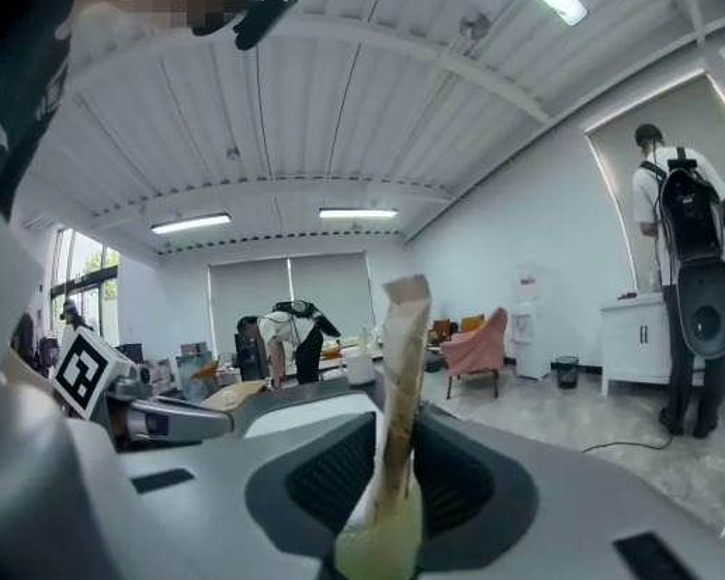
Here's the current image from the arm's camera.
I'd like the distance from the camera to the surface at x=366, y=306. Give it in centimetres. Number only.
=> 476.9
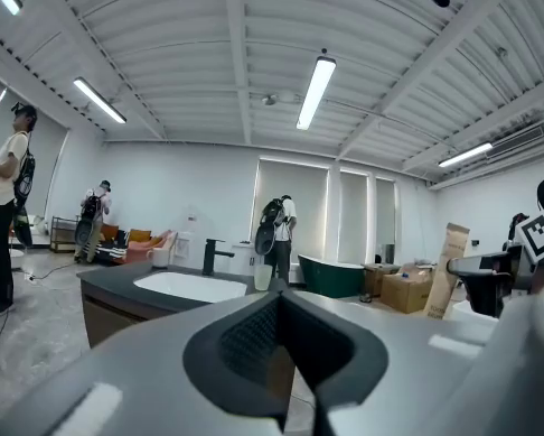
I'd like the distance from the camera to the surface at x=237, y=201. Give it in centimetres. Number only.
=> 338.1
